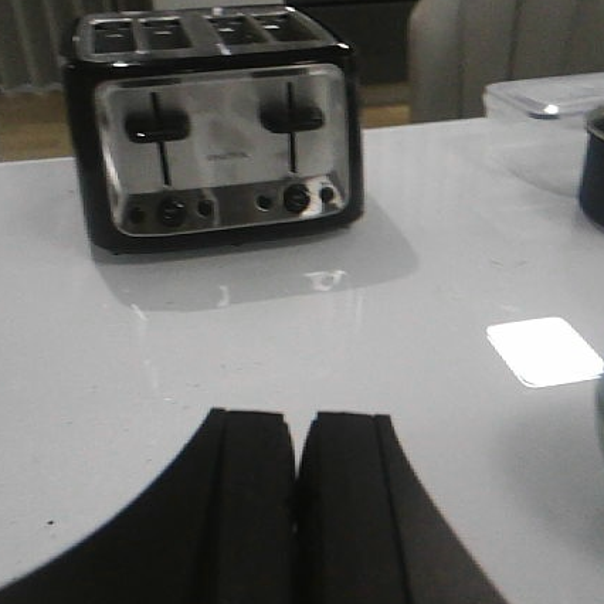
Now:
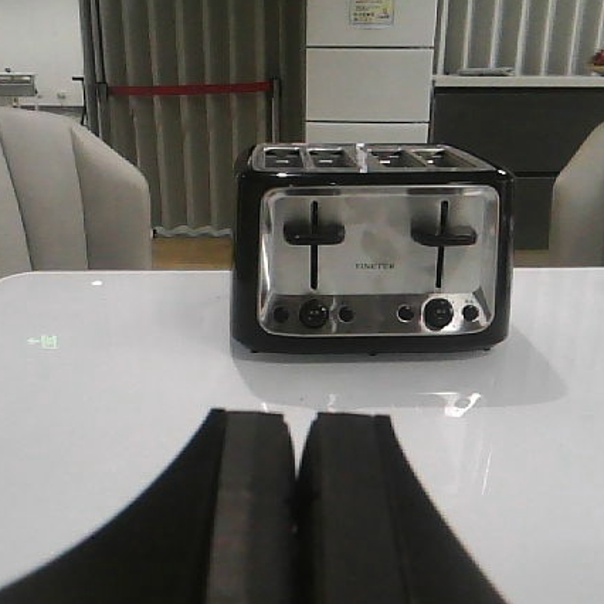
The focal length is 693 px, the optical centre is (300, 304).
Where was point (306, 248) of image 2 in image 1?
[152, 145]
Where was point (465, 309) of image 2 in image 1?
[322, 192]
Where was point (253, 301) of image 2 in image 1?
[104, 202]
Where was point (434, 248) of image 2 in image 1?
[284, 135]
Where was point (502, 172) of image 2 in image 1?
[344, 45]
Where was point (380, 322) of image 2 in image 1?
[240, 213]
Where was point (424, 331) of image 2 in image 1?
[284, 217]
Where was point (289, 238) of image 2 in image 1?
[132, 136]
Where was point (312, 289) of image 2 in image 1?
[166, 186]
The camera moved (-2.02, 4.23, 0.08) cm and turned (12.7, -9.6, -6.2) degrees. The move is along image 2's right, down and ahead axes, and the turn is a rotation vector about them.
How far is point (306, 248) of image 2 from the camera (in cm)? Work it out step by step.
In image 1: (152, 145)
Lens distortion: small
Corrected for the turn = (152, 145) rotated by (-12.7, 9.6, 6.2) degrees = (282, 295)
Parallax in y = 295 - 248 = 47 px
Pixels from centre = 295 - 304 = -9 px
Depth = (focal length * move down - pixels from centre * move ahead) / parallax = (693 * 4.23 - (-9) * 0.08) / 47 = (2931.39 - (-0.72)) / 47 = 2932.11 / 47 = 62.4 cm
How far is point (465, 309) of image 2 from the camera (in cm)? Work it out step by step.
In image 1: (322, 192)
Lens distortion: small
Corrected for the turn = (322, 192) rotated by (-12.7, 9.6, 6.2) degrees = (443, 355)
Parallax in y = 355 - 309 = 46 px
Pixels from centre = 355 - 304 = 51 px
Depth = (focal length * move down - pixels from centre * move ahead) / parallax = (693 * 4.23 - 51 * 0.08) / 46 = (2931.39 - 4.08) / 46 = 2927.31 / 46 = 63.6 cm
